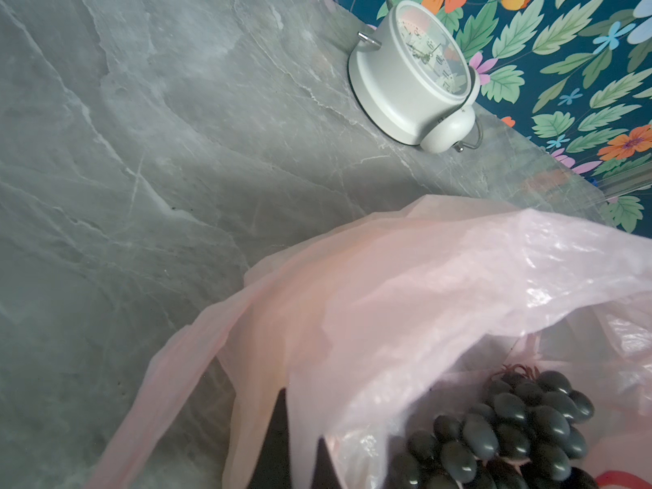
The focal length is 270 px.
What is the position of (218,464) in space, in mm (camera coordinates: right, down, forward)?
(-51, 97, 124)

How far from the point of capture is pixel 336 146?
0.767 ft

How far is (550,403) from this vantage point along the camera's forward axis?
173mm

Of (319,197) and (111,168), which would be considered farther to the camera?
(319,197)

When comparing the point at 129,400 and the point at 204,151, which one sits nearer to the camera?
the point at 129,400

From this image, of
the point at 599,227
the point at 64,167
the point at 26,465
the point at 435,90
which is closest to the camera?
the point at 26,465

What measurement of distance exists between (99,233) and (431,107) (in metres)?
0.266

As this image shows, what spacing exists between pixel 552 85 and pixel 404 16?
33.0 centimetres

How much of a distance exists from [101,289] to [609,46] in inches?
24.44

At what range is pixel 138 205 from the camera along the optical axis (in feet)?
0.444

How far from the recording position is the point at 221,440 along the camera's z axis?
0.416ft

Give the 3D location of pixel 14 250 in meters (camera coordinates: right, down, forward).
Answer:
(-0.133, 0.002, 0.103)

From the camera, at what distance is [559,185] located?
0.506m

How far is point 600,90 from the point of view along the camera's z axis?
469mm

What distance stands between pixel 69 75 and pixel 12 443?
0.163 metres

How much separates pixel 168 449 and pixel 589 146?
0.764 metres

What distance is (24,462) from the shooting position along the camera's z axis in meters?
0.089

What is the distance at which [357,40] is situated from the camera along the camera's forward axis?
0.304m

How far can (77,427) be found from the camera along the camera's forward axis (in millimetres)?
100

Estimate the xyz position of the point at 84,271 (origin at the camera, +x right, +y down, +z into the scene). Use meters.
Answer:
(-0.112, 0.011, 0.115)

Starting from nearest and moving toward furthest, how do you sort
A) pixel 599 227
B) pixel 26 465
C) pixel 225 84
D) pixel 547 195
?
pixel 26 465 → pixel 599 227 → pixel 225 84 → pixel 547 195

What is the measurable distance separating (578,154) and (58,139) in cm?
78.2

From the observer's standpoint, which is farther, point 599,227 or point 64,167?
point 599,227
